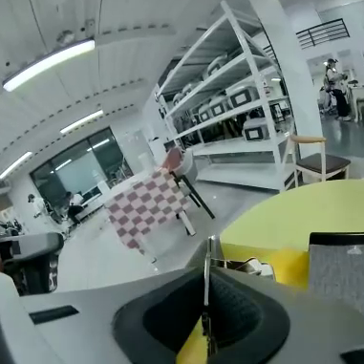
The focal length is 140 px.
depth at the container at <290, 264> (meters): 0.15
farther-by the spot at pixel <111, 92> vs the spot at pixel <301, 132> (meters): 2.32
camera depth of the spot at pixel <267, 219> (meters): 0.30
the spot at pixel <117, 275> z distance from camera (meters): 1.45
the spot at pixel <123, 77> z-depth (meters): 3.20
depth to the spot at pixel <74, 228> (meters): 4.35
the spot at pixel <176, 185> range from camera (meters): 1.35
the container at <290, 264> → the spot at pixel <123, 77> length (meters): 4.41
